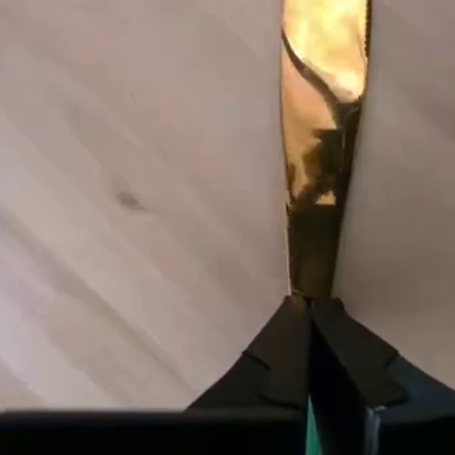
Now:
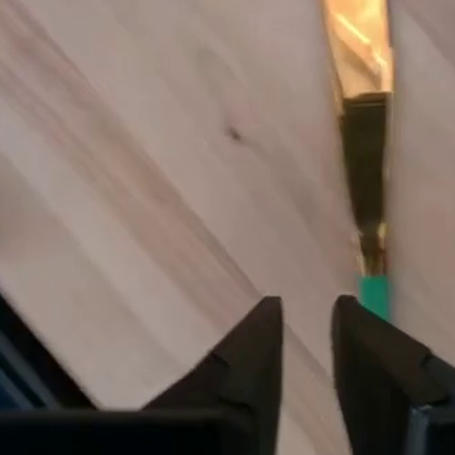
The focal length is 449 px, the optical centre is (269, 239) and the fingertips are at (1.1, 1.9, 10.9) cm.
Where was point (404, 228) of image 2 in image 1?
[357, 287]
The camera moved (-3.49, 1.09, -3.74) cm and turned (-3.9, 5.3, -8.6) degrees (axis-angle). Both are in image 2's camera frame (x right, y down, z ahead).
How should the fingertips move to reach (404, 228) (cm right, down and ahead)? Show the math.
Match in image 1: (357, 287)
Lens distortion: small
Corrected for the turn = (357, 287) rotated by (3.9, -5.3, 8.6) degrees = (309, 265)
Disparity in x = 309 - 404 = -95 px
Pixels from centre = 309 - 269 = 40 px
Depth = (focal length * move right - pixels from centre * move ahead) / disparity = (449 * (-3.49) - 40 * (-3.74)) / (-95) = (-1567.01 - (-149.6)) / (-95) = -1417.41 / (-95) = 14.9 cm
Right of the camera = (x - centre x) * depth / focal length = (404 - 269) * 14.9 / 449 = 4.5 cm
Down from the camera = (y - centre y) * depth / focal length = (228 - 239) * 14.9 / 449 = -0.4 cm
Offset = (right, down, depth) - fingertips = (4.5, -0.4, 14.9) - (1.1, 1.9, 10.9) = (3.4, -2.3, 4.0) cm
Would closing now pinch that exact spot? no
